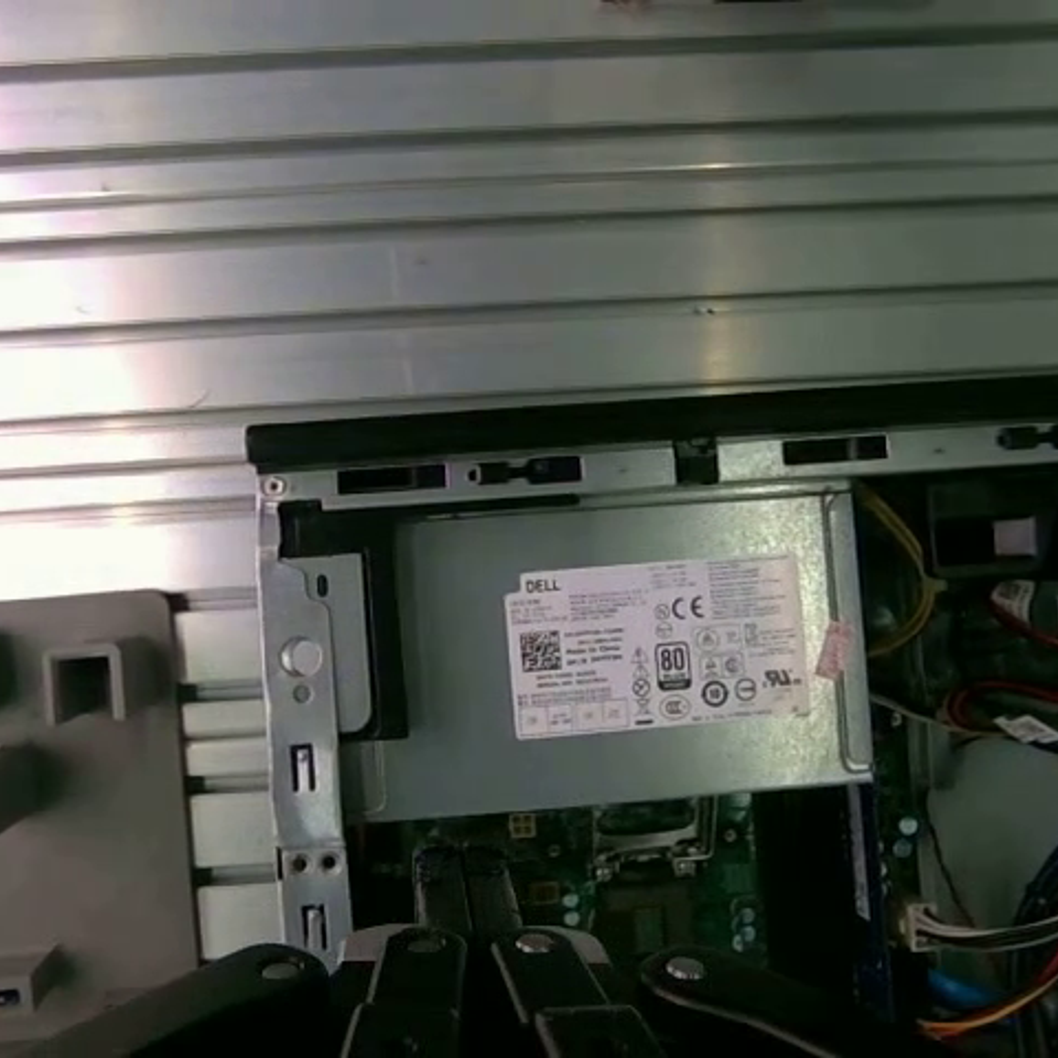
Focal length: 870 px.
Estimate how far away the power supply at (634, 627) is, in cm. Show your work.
Physical size: about 11.9 cm
Opposite edges: (404, 645), (859, 611)
Size in the image = sqrt((859 - 404)^2 + (645 - 611)^2) = 456 px
Depth = focal length * physical size / size in the image = 870 * 11.9 / 456 = 22.7 cm
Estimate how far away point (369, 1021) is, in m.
0.09
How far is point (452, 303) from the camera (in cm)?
38.8
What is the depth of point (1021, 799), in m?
0.38
